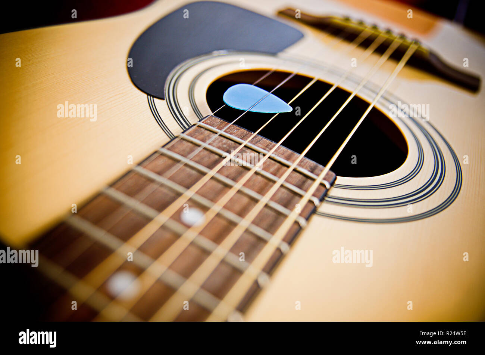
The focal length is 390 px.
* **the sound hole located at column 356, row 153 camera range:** 6.9 inches
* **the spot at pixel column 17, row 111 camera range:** 4.9 inches
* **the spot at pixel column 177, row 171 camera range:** 4.6 inches
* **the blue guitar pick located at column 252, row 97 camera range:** 6.2 inches
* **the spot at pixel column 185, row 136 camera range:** 5.2 inches
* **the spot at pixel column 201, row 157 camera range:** 4.9 inches
